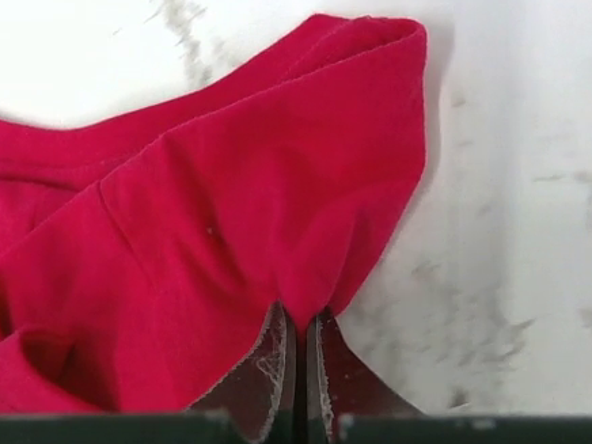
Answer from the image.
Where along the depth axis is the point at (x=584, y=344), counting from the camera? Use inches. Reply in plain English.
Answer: Seen from the camera, the point at (x=584, y=344) lies at a depth of 5.1 in.
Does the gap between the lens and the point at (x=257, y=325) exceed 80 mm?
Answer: Yep.
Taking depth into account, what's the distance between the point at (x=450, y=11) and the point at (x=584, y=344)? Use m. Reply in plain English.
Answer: The distance separating the point at (x=450, y=11) and the point at (x=584, y=344) is roughly 0.098 m.
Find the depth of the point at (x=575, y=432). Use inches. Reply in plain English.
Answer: The camera is separated from the point at (x=575, y=432) by 1.3 in.
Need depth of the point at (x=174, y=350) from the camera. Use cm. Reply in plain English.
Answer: The point at (x=174, y=350) has a depth from the camera of 16.7 cm.
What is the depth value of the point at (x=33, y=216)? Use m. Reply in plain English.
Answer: The z-distance from the camera to the point at (x=33, y=216) is 0.191 m.
